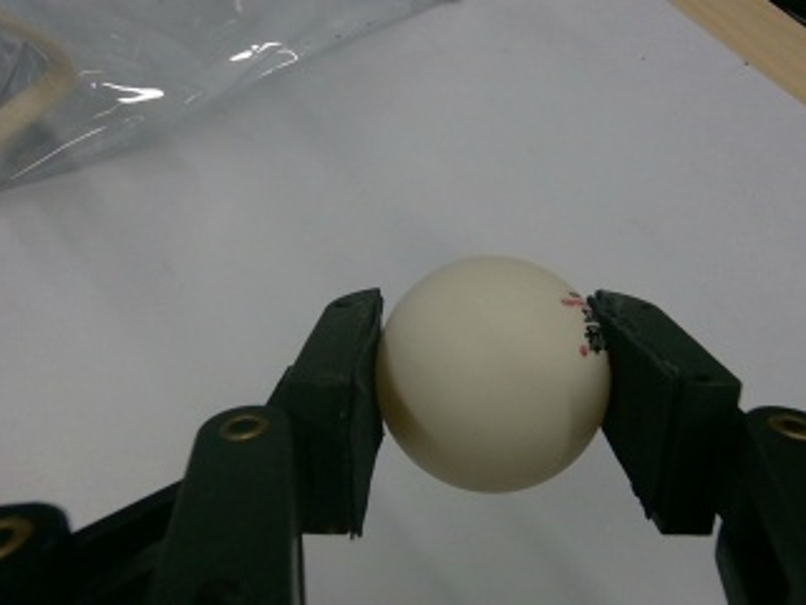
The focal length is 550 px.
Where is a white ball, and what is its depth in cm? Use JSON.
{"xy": [492, 374], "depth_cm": 8.0}
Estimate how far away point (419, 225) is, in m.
0.22
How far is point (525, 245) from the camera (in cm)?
22.4
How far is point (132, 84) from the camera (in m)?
0.23
